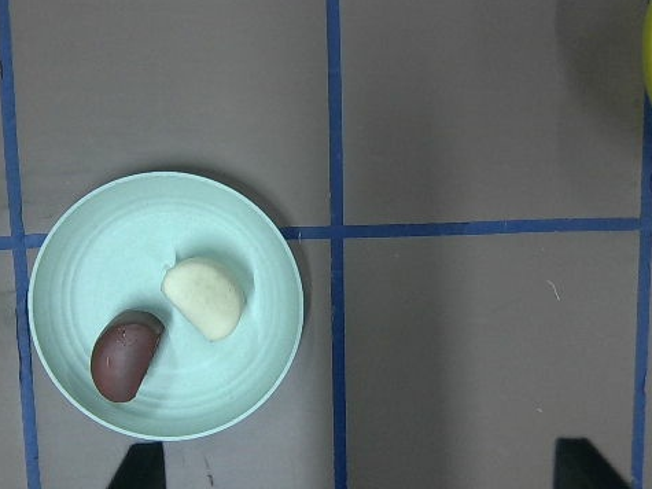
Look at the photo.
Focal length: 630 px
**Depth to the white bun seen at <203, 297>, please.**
44.6 cm, roughly.

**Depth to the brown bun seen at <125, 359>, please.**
44.8 cm, roughly.

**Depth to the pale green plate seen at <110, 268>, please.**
47.9 cm, roughly.

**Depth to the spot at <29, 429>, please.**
49.6 cm, roughly.

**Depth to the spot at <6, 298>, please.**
48.1 cm, roughly.

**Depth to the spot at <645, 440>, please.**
52.5 cm, roughly.

